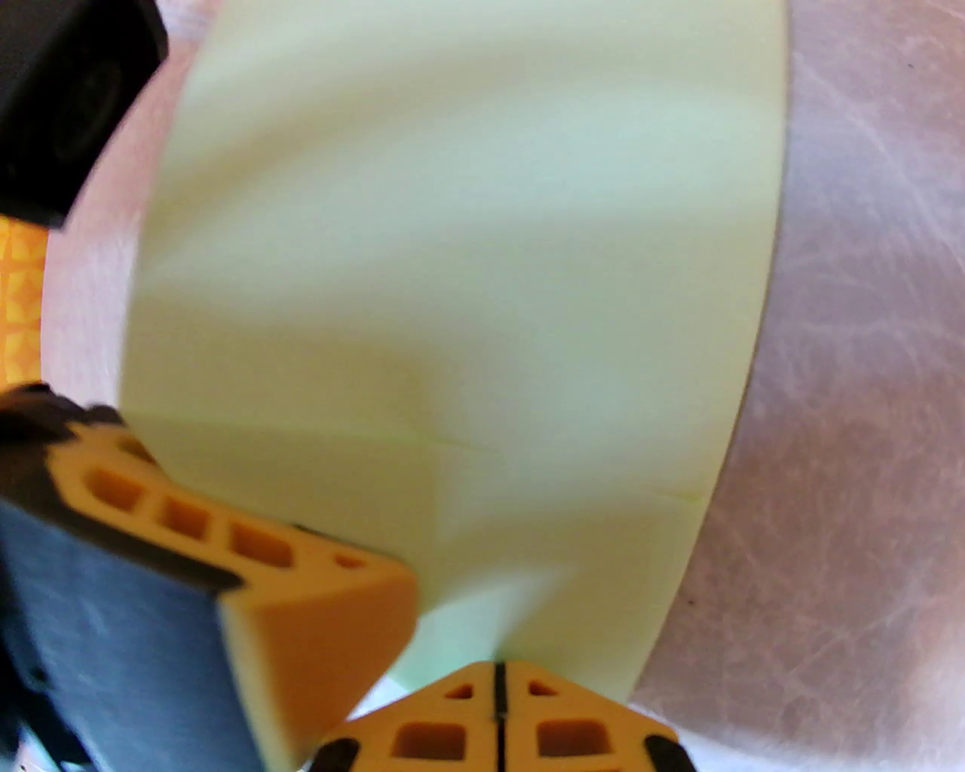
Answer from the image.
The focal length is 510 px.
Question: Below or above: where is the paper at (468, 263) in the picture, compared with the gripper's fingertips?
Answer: Above.

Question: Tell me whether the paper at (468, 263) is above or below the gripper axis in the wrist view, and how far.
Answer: Up: 6.9cm.

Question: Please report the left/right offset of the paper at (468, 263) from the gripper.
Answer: Left: 0.6cm.

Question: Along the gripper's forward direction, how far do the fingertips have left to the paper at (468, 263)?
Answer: 2.9cm.

